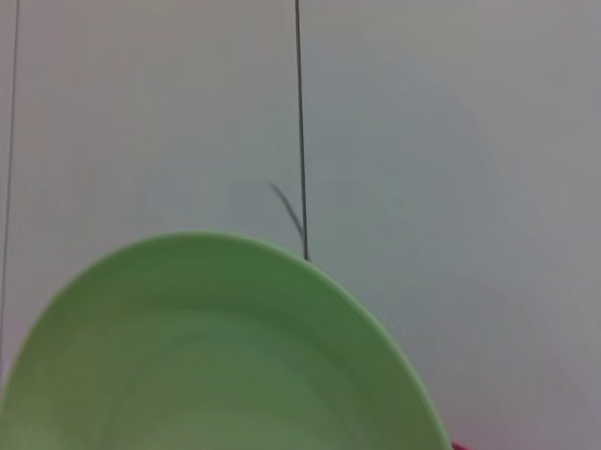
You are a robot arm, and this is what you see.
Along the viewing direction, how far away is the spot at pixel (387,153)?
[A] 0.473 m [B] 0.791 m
[A]
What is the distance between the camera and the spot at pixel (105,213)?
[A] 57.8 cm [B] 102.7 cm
[A]
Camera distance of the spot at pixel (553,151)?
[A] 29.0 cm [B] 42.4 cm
[B]
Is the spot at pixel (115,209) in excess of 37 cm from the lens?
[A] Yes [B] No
[A]
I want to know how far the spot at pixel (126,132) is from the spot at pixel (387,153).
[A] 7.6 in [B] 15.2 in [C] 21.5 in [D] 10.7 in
[D]
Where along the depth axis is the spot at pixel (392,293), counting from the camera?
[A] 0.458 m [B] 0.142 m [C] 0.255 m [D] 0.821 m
[A]
